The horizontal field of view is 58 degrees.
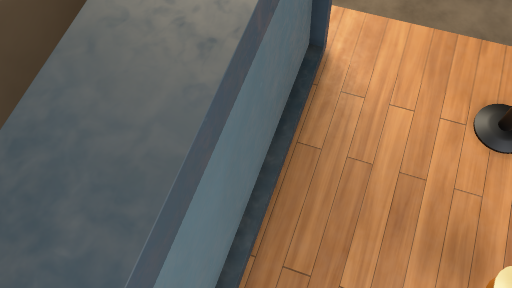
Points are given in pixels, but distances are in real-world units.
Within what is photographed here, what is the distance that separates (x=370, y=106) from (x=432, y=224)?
413mm

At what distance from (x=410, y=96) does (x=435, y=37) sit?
0.263 metres

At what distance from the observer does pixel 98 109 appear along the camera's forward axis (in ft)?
1.896

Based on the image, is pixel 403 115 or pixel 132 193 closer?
pixel 132 193

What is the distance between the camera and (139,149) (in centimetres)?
54.9

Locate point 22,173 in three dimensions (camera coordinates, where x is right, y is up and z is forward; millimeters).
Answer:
(-278, -35, 544)

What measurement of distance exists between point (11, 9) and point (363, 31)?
1.635m

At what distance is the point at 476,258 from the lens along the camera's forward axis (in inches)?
49.06

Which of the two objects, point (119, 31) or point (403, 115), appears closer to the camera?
point (119, 31)

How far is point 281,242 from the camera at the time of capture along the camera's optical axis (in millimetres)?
1295

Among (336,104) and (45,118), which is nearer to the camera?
(45,118)

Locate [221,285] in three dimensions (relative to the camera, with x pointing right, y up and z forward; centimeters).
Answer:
(-9.0, -36.9, 119.4)

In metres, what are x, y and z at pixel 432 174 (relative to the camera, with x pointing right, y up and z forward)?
(0.524, -0.091, 1.359)

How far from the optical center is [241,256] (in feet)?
4.017

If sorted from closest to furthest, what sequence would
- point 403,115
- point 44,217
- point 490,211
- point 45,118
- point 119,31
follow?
point 44,217 < point 45,118 < point 119,31 < point 490,211 < point 403,115

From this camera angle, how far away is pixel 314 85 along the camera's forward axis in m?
1.520

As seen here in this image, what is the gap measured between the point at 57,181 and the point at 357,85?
3.778 ft

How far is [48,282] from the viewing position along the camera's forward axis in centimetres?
48.6

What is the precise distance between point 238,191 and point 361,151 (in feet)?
1.542

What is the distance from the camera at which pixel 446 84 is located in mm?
1493

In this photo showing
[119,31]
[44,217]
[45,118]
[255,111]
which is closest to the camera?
[44,217]

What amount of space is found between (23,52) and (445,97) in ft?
6.509

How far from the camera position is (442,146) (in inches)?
55.01
